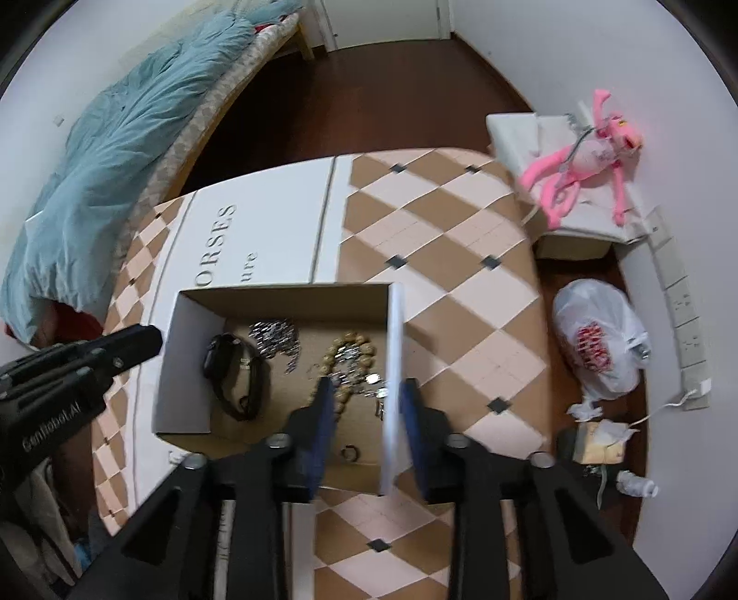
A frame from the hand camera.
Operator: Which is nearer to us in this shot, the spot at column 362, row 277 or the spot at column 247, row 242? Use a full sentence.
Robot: Between the spot at column 362, row 277 and the spot at column 247, row 242, the one closer to the camera is the spot at column 362, row 277.
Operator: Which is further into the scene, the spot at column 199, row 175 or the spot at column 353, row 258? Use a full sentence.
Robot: Depth comparison of the spot at column 199, row 175 and the spot at column 353, row 258: the farther is the spot at column 199, row 175.
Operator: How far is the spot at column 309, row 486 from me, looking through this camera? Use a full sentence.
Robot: From the viewpoint of this photo, the spot at column 309, row 486 is 6.8 cm away.
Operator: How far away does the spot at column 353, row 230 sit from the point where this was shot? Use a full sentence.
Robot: The estimated depth of the spot at column 353, row 230 from the camera is 26.6 cm.
